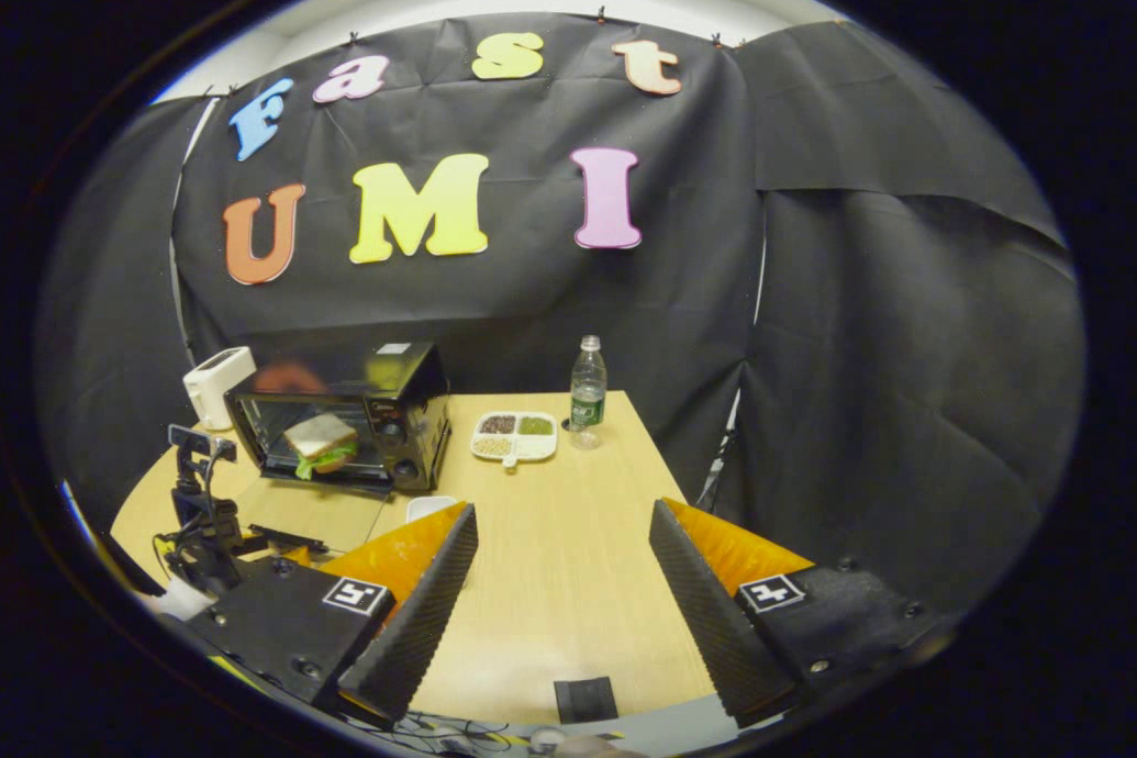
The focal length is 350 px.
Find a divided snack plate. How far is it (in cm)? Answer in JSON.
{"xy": [499, 441], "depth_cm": 63.6}
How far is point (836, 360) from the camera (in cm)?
54.8
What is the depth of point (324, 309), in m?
0.747
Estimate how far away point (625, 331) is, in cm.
83.2
